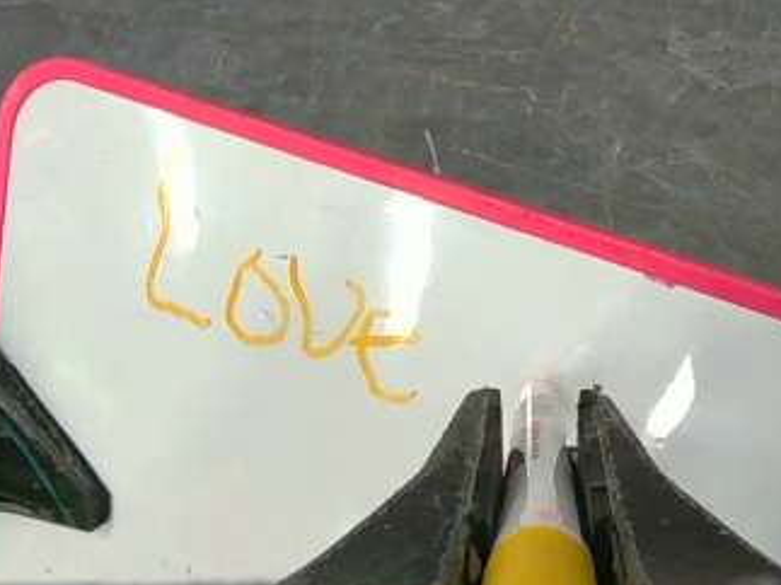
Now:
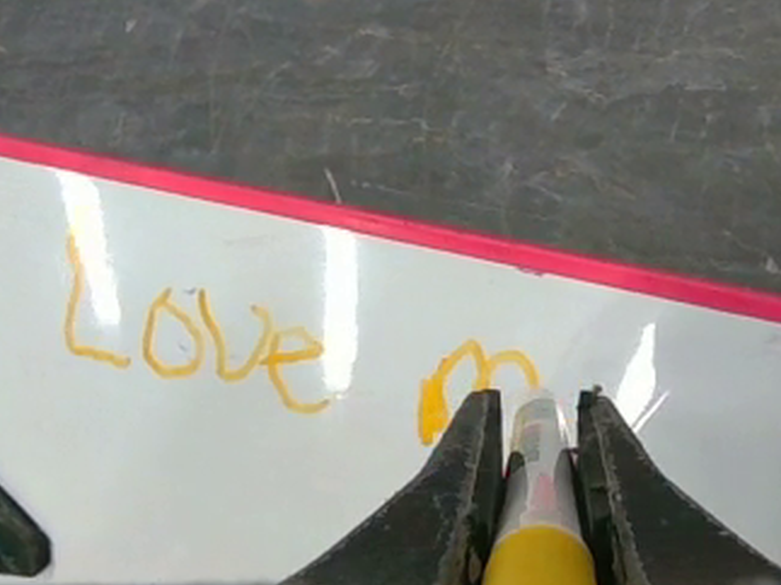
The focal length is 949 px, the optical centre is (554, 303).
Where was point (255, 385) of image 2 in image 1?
[340, 365]
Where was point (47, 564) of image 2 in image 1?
[105, 519]
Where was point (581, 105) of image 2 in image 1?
[701, 90]
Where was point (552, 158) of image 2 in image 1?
[665, 144]
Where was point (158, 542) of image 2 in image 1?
[228, 518]
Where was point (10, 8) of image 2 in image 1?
out of view
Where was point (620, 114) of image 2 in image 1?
[742, 105]
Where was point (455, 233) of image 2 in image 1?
[589, 230]
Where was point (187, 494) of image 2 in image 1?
[264, 472]
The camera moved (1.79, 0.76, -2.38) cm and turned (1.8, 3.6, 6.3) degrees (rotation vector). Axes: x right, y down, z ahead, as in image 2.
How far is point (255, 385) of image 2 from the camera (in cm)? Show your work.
Match in image 1: (340, 365)
Lens distortion: small
Corrected for the turn = (340, 365) rotated by (-1.8, -3.6, -6.3) degrees = (286, 423)
Disparity in y = 423 - 385 = 38 px
Pixels from centre = 423 - 303 = 120 px
Depth = (focal length * move down - pixels from centre * move ahead) / disparity = (949 * 0.76 - 120 * (-2.38)) / 38 = (721.24 - (-285.6)) / 38 = 1006.84 / 38 = 26.5 cm
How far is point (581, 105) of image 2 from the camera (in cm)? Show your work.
Match in image 1: (701, 90)
Lens distortion: small
Corrected for the turn = (701, 90) rotated by (-1.8, -3.6, -6.3) degrees = (618, 111)
Disparity in x = 618 - 581 = 37 px
Pixels from centre = 618 - 554 = 64 px
Depth = (focal length * move right - pixels from centre * move ahead) / disparity = (949 * 1.79 - 64 * (-2.38)) / 37 = (1698.71 - (-152.32)) / 37 = 1851.03 / 37 = 50.0 cm
